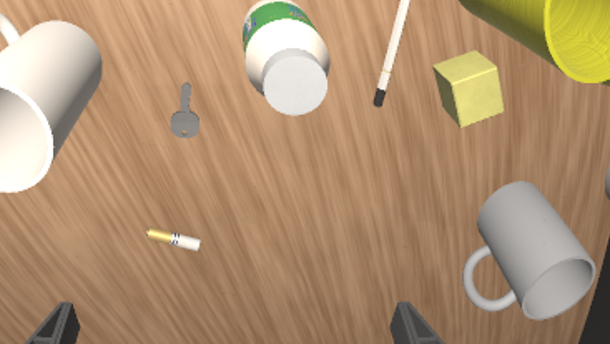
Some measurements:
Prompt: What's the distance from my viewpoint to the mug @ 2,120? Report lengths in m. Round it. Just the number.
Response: 0.26

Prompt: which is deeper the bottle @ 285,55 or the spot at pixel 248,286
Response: spot at pixel 248,286

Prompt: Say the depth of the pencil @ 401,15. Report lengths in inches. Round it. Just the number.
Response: 12

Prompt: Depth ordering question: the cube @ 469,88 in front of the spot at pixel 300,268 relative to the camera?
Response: yes

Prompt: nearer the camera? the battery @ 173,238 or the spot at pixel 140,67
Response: spot at pixel 140,67

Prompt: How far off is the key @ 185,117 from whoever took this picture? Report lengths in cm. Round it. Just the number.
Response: 33

